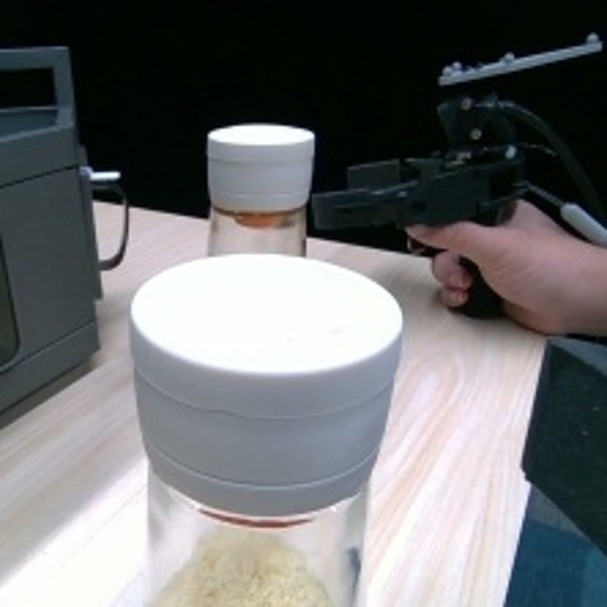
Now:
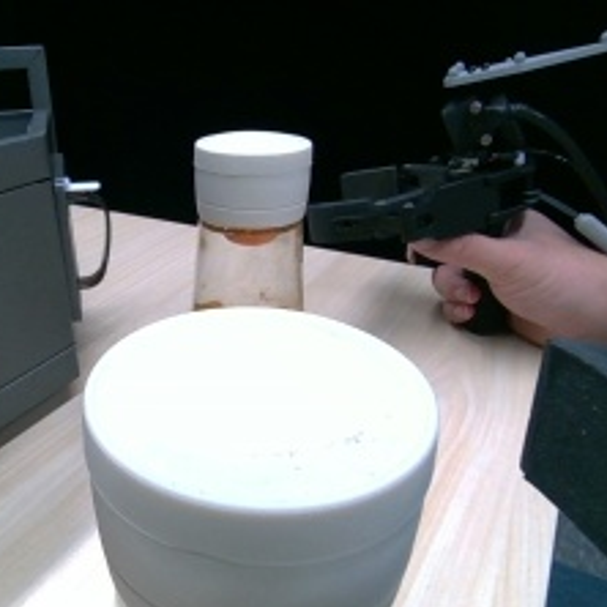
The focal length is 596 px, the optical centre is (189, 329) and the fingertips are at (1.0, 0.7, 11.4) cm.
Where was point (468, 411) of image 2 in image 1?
[458, 382]
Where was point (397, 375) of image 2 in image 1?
[370, 296]
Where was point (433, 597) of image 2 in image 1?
[419, 534]
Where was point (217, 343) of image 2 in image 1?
[229, 277]
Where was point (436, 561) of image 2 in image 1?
[423, 504]
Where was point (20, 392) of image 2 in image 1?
[48, 360]
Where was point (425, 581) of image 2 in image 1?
[413, 519]
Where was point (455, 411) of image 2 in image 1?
[446, 382]
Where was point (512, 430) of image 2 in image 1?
[497, 400]
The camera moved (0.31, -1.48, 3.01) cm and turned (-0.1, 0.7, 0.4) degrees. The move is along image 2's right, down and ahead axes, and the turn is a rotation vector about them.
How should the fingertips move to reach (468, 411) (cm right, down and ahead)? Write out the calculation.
Match in image 1: (458, 382)
Lens distortion: small
Without the rotation = (458, 382) rotated by (0.1, -0.7, -0.4) degrees = (450, 379)
Parallax in y = 379 - 411 = -32 px
Pixels from centre = 379 - 329 = 50 px
Depth = (focal length * move down - pixels from centre * move ahead) / parallax = (596 * (-1.48) - 50 * 3.01) / (-32) = (-882.08 - 150.5) / (-32) = -1032.58 / (-32) = 32.3 cm
Right of the camera = (x - centre x) * depth / focal length = (468 - 189) * 32.3 / 596 = 15.1 cm
Down from the camera = (y - centre y) * depth / focal length = (411 - 329) * 32.3 / 596 = 4.4 cm
From the fingertips = (right, down, depth) - fingertips = (15.1, 4.4, 32.3) - (1.0, 0.7, 11.4) = (14.1, 3.7, 20.9) cm
If I closed now, would that point be between the fingertips? no
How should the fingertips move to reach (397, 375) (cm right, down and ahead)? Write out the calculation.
Match in image 1: (370, 296)
Lens distortion: small
Without the rotation = (370, 296) rotated by (0.1, -0.7, -0.4) degrees = (362, 294)
Parallax in y = 294 - 375 = -81 px
Pixels from centre = 294 - 329 = -35 px
Depth = (focal length * move down - pixels from centre * move ahead) / parallax = (596 * (-1.48) - (-35) * 3.01) / (-81) = (-882.08 - (-105.35)) / (-81) = -776.73 / (-81) = 9.6 cm
Right of the camera = (x - centre x) * depth / focal length = (397 - 189) * 9.6 / 596 = 3.4 cm
Down from the camera = (y - centre y) * depth / focal length = (375 - 329) * 9.6 / 596 = 0.7 cm
From the fingertips = (right, down, depth) - fingertips = (3.4, 0.7, 9.6) - (1.0, 0.7, 11.4) = (2.4, 0.0, -1.8) cm
If I closed now, would that point be between the fingertips? maybe
